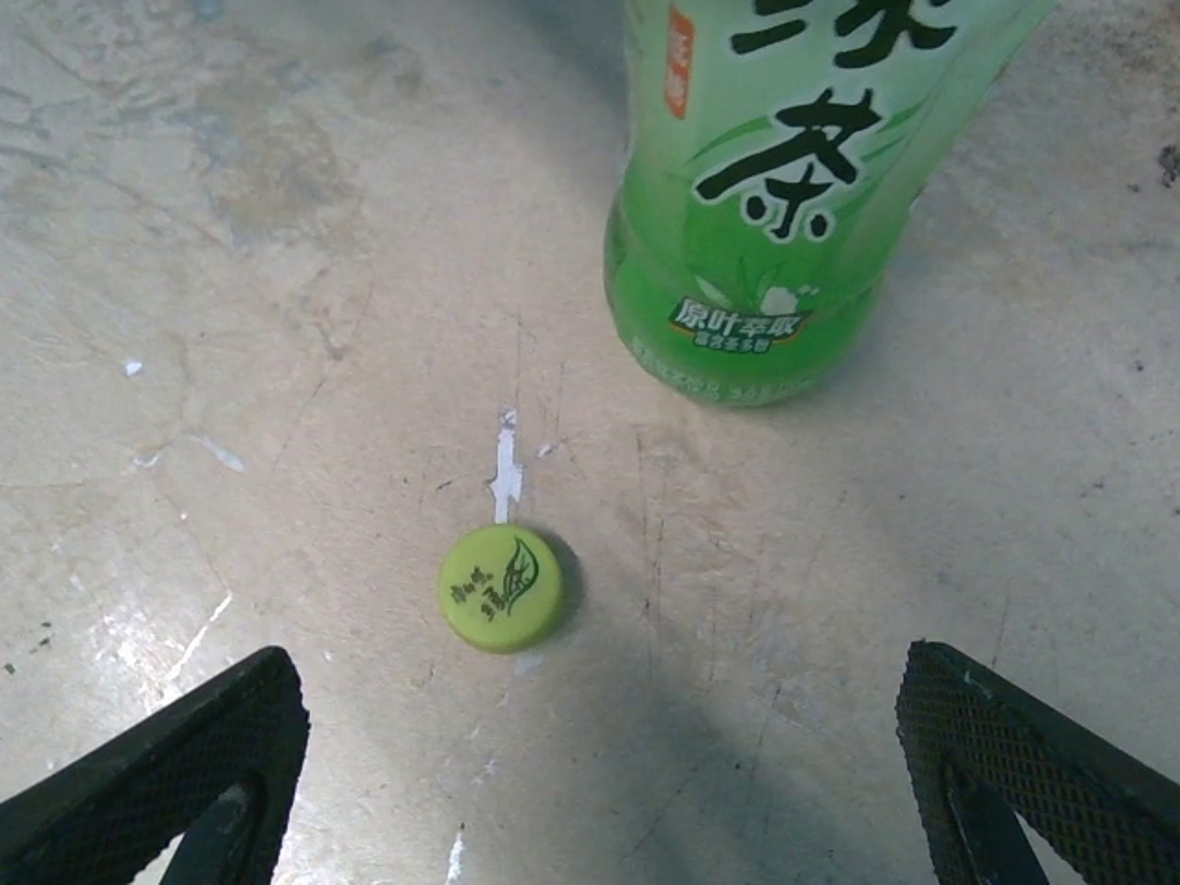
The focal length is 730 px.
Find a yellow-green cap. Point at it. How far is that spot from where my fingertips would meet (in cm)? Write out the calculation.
Where the fingertips would meet: at (601, 684), depth ≈ 9.6 cm
Yellow-green cap: at (502, 590), depth ≈ 16.9 cm
Ahead = object depth - fingertip depth = 16.9 - 9.6 = 7.3 cm
Right of the fingertips ≈ -2.2 cm
Down from the fingertips ≈ 0.3 cm
Straight-line distance = sqrt(ahead^2 + right^2 + down^2) = sqrt(7.3^2 + (-2.2)^2 + 0.3^2) = 7.6 cm
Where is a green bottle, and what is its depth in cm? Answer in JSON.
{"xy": [797, 120], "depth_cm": 11.2}
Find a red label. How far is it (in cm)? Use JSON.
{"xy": [683, 28], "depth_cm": 10.9}
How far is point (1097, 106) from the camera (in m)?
0.24
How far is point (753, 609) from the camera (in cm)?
17.9
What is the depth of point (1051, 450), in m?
0.20
